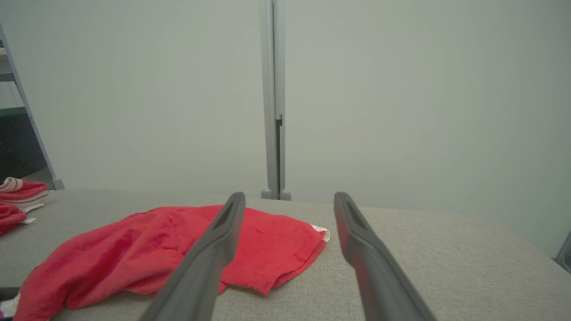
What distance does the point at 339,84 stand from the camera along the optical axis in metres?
0.638

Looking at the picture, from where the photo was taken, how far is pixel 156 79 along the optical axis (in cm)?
71.1

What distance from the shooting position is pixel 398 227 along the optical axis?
36.2 centimetres

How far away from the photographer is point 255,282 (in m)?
0.224

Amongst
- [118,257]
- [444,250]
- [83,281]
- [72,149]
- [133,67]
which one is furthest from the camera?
[72,149]

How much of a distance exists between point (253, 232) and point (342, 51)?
56.5 cm

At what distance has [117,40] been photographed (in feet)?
2.233

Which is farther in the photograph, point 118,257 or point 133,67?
point 133,67

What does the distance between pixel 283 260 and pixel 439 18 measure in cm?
69.0

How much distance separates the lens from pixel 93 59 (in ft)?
2.338

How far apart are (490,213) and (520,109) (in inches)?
12.66

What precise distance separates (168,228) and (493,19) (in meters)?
0.825

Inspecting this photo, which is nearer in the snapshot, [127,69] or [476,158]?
[476,158]

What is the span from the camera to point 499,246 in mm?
321

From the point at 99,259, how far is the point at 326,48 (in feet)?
2.189

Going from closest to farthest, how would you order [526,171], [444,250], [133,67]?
1. [444,250]
2. [526,171]
3. [133,67]

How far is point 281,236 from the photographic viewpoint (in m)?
0.289

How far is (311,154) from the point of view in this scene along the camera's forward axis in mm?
731

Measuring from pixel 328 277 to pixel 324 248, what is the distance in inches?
2.08

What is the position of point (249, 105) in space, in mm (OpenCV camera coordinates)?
(-118, -233, 705)

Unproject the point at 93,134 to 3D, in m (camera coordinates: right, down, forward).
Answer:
(-0.738, -0.167, 0.823)

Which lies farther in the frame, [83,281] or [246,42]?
[246,42]

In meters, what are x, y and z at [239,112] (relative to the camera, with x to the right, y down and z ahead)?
(-0.152, -0.217, 0.717)
